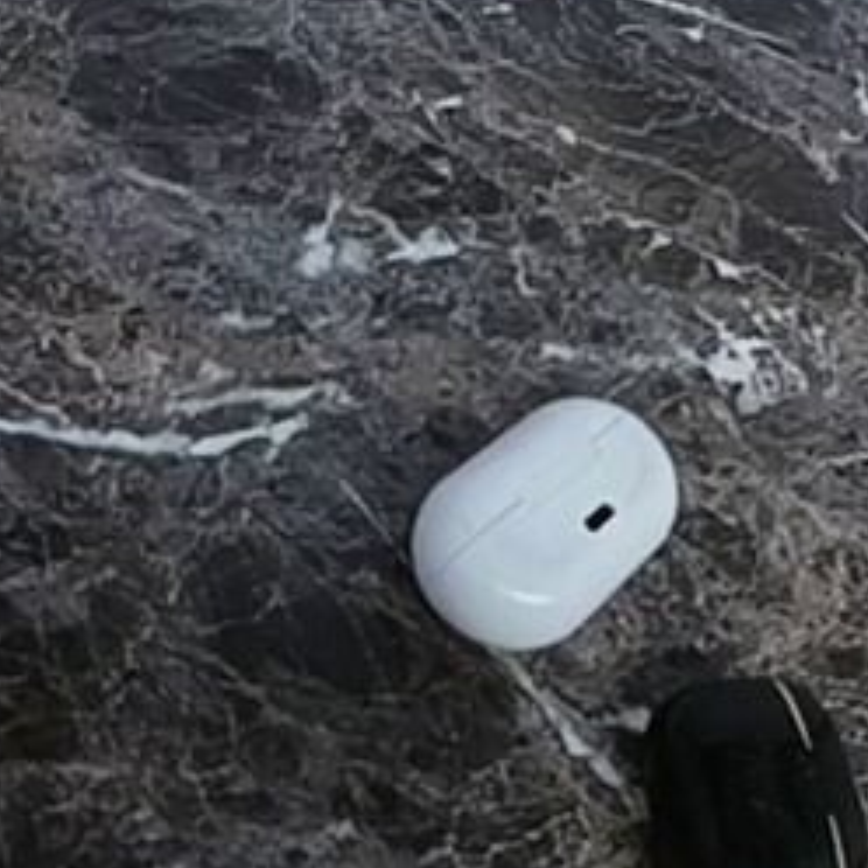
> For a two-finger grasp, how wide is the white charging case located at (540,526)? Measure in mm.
Approximately 39 mm.
